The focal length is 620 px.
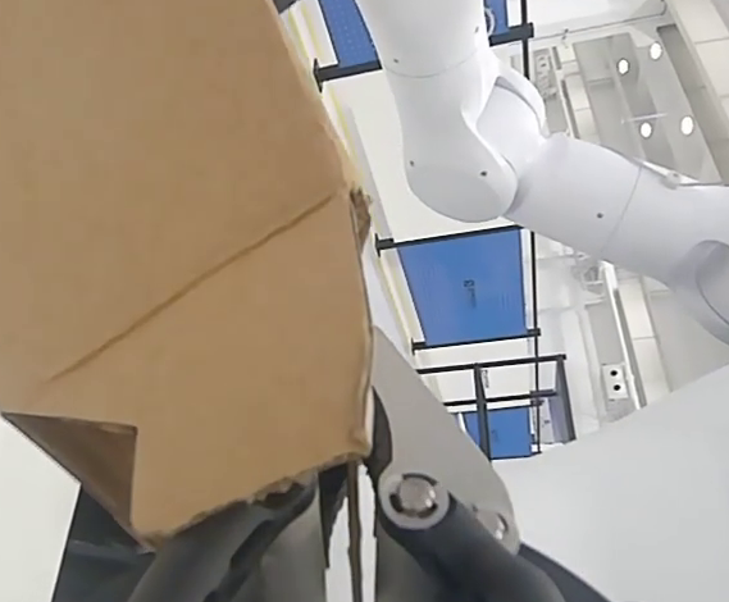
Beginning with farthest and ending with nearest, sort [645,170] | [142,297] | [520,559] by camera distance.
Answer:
1. [645,170]
2. [142,297]
3. [520,559]

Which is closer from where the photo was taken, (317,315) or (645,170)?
(317,315)

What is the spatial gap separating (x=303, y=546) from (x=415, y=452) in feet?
0.07

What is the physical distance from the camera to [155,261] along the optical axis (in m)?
0.10

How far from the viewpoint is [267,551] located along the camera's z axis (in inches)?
3.35

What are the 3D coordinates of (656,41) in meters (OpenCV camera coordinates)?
(2.723, -2.418, 5.780)

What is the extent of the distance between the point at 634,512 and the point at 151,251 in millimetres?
396

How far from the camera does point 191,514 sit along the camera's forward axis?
89 millimetres

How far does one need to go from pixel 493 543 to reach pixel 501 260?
4142 millimetres

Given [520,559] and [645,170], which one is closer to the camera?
[520,559]

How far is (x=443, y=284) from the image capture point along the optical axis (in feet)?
14.23

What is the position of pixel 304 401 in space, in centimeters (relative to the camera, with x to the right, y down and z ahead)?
(-0.9, 1.5, 9.1)

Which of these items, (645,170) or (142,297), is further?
(645,170)

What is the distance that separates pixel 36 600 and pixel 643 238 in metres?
0.51

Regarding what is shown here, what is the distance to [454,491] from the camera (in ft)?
0.30

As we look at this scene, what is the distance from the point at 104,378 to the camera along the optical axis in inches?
4.07

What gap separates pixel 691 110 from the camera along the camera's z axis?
5.56m

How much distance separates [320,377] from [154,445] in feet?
0.10

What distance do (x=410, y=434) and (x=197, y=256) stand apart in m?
0.05

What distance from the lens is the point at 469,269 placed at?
423.3cm

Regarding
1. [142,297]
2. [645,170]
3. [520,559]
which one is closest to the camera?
[520,559]

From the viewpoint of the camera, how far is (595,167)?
0.53 metres

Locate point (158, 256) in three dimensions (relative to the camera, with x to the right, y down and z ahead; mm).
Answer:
(-35, -8, 105)
